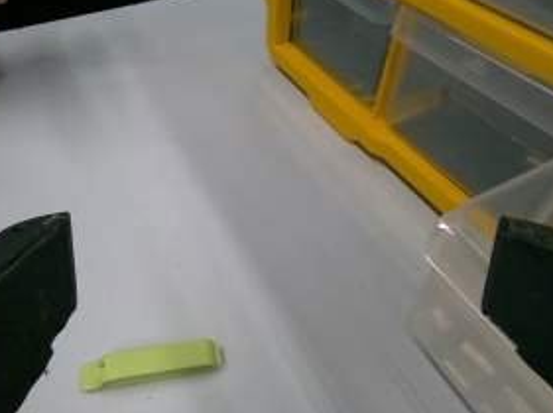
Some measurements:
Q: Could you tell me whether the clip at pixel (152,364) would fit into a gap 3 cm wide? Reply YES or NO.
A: YES
